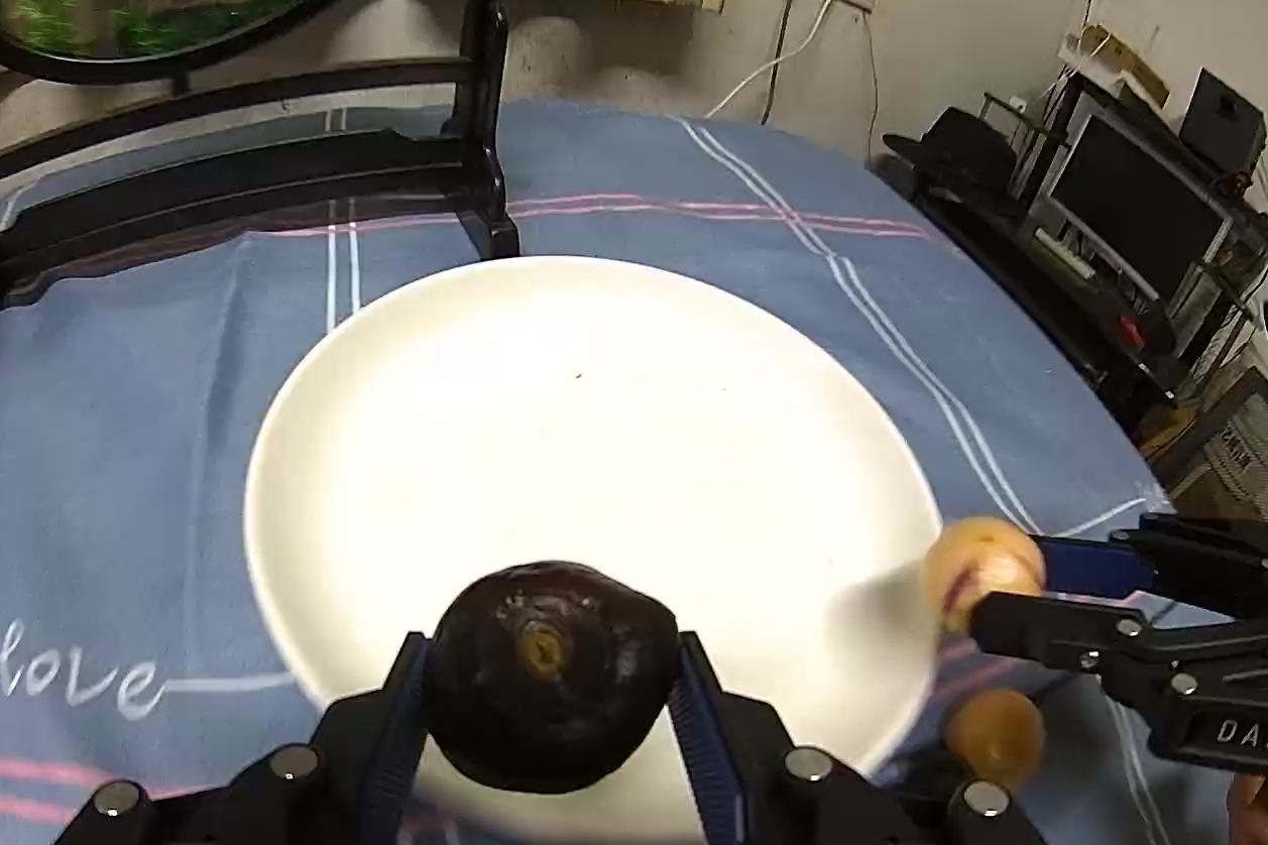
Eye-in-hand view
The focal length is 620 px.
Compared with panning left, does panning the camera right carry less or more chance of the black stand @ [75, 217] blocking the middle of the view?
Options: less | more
less

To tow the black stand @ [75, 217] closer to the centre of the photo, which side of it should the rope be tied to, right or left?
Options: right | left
right

